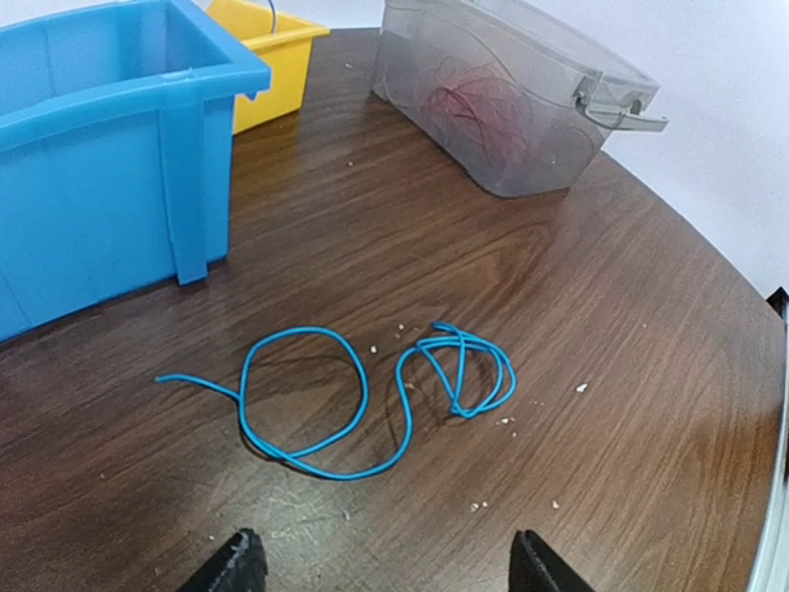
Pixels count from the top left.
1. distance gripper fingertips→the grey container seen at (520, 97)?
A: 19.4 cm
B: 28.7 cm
B
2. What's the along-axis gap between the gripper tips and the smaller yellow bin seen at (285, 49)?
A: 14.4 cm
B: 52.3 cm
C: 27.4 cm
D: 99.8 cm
C
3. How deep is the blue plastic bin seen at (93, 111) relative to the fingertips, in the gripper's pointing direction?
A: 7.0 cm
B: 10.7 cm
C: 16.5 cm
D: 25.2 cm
A
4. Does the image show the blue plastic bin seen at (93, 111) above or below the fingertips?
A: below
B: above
B
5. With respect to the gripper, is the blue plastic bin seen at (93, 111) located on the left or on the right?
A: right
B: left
B
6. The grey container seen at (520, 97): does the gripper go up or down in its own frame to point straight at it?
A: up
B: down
A
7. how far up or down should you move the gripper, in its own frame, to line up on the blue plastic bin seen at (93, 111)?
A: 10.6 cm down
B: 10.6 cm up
B
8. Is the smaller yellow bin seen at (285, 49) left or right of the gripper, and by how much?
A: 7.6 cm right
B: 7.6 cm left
B
